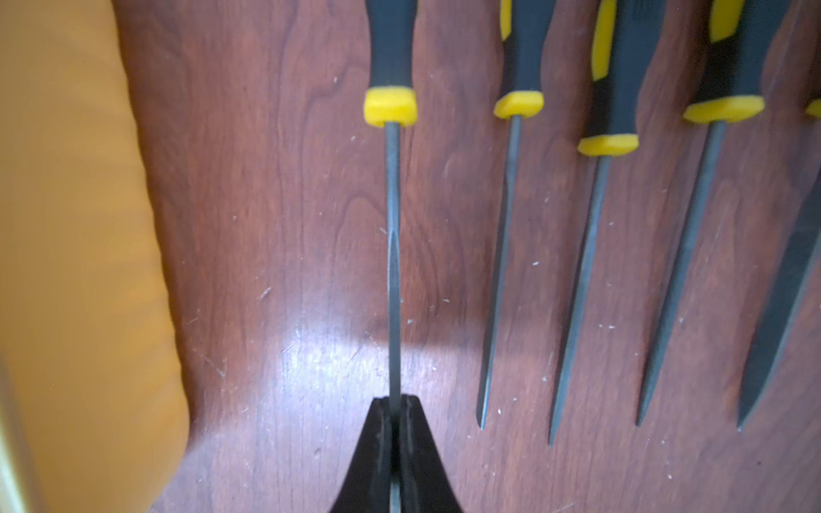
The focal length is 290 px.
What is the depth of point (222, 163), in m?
0.11
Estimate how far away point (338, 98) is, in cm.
10.6
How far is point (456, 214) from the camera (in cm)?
11.2
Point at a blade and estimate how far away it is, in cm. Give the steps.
Location: (506, 210)
Endpoints: (480, 427), (518, 115)
Size in the image = √((518 - 480)² + (427 - 115)²) = 314 px
True size ≈ 11.5 cm
Depth = focal length × true size / size in the image = 290 × 11.5 / 314 = 10.6 cm
